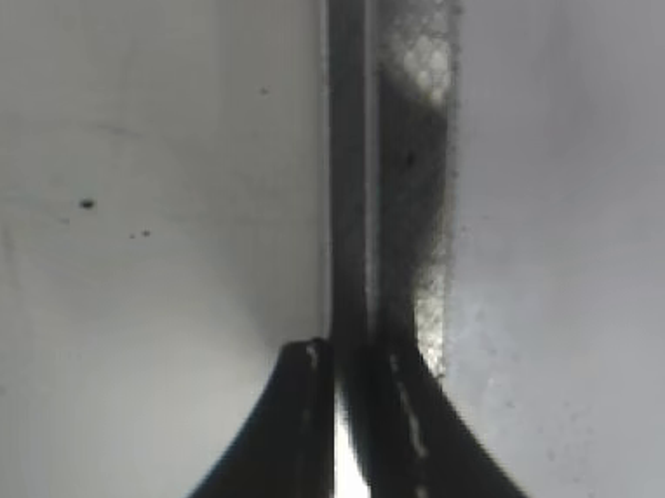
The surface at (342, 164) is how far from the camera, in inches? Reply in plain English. Somewhere near 4.3 in.
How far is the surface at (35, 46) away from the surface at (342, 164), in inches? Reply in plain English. Estimated: 1.6 in.
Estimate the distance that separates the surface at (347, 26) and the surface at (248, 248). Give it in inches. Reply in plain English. Looks like 1.3 in.
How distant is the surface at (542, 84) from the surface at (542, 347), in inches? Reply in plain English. About 1.5 in, straight-line.
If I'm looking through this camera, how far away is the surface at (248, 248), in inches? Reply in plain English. I'd estimate 4.5 in.
